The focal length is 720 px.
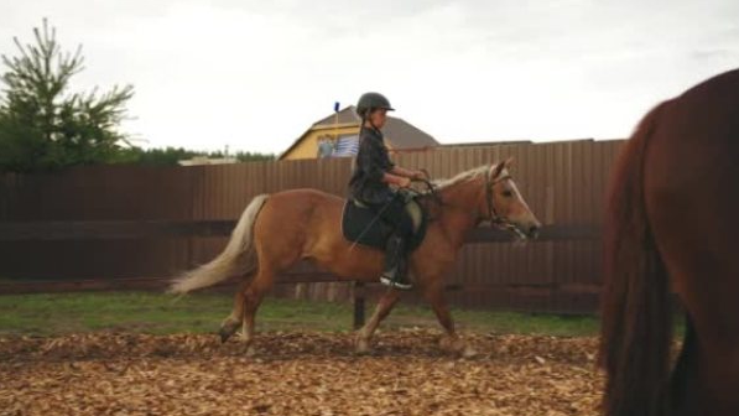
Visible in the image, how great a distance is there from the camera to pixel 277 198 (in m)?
7.71

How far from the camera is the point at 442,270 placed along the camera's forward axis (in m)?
7.36

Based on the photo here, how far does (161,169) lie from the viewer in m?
14.2

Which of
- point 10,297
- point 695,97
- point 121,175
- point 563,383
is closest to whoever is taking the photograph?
point 695,97

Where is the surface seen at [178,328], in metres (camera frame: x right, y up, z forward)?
(-2.36, -1.49, 8.89)

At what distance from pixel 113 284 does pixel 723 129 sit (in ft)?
22.5

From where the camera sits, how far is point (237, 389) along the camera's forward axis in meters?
5.49

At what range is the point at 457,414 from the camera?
4631 millimetres

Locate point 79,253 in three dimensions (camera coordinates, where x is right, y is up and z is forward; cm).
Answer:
(-601, -94, 1491)

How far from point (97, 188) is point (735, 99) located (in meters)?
14.0

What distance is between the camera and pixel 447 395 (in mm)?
5229

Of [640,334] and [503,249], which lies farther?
[503,249]

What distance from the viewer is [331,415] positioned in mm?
4659

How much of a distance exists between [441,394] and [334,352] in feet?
7.66

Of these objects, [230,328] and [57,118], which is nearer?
[230,328]

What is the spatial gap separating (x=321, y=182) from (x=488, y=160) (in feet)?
9.82

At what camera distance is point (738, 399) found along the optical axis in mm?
2351

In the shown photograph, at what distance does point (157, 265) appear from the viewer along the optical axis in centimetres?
1418

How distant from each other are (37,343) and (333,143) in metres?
12.8

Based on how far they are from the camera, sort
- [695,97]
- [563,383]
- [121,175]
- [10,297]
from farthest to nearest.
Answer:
1. [121,175]
2. [10,297]
3. [563,383]
4. [695,97]

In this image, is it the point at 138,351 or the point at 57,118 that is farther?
the point at 57,118

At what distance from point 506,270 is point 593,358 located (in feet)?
13.1

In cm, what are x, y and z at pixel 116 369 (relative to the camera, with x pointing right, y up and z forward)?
(-221, -141, 629)
